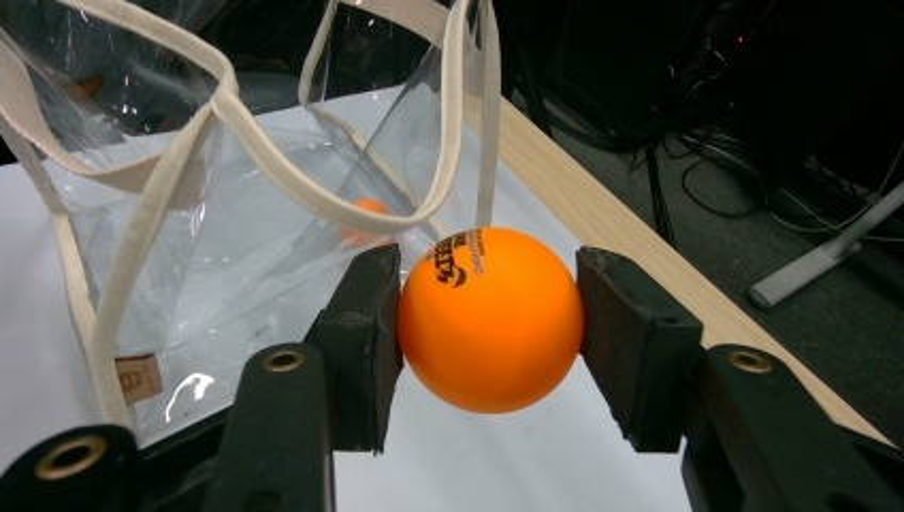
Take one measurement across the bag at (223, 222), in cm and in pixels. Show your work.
Real span ≈ 31.9 cm
Endpoints: (54, 222), (489, 222)
Span in the image = 489 - 54 = 435 px
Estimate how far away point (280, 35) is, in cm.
34.6
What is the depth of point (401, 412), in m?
0.287
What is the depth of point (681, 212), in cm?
144.2
